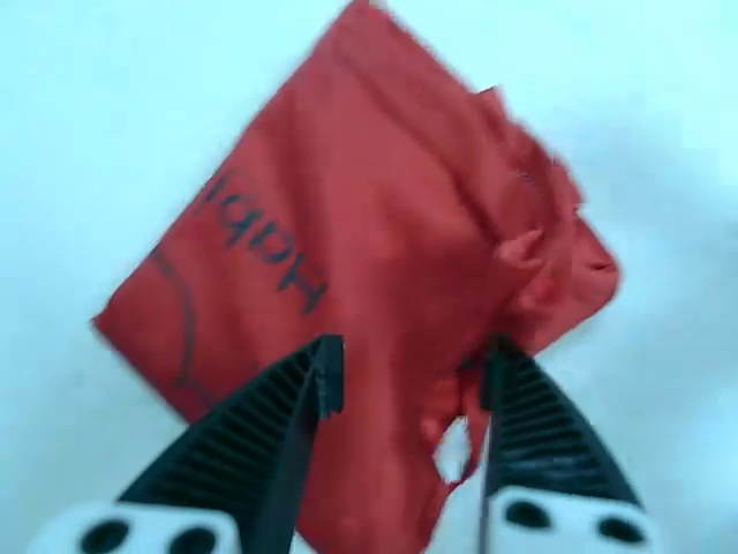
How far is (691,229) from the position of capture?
7.76 inches

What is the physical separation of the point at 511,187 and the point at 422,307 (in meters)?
0.052

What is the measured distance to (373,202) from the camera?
0.607 ft

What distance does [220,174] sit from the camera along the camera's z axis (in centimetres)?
19.6

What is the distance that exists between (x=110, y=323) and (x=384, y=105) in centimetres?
13.6

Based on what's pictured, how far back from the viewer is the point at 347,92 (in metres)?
0.189

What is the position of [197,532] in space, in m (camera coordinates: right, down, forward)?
(-0.024, 0.035, 0.073)

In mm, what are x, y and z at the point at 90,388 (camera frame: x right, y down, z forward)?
(-115, 46, 216)

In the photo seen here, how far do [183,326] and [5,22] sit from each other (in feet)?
0.460

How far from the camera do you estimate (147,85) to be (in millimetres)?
203

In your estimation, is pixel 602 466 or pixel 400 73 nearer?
pixel 602 466

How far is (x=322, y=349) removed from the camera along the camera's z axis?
0.401ft

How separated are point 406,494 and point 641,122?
6.41 inches

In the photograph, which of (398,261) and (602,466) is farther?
(398,261)

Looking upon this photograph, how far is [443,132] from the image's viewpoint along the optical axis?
0.613 feet

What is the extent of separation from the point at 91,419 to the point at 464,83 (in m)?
0.200

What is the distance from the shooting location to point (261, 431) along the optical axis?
0.316 feet

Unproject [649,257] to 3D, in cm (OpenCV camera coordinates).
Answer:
(10.7, -0.7, 19.9)

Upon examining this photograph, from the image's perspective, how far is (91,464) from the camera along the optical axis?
0.219m

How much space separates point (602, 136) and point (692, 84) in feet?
0.122
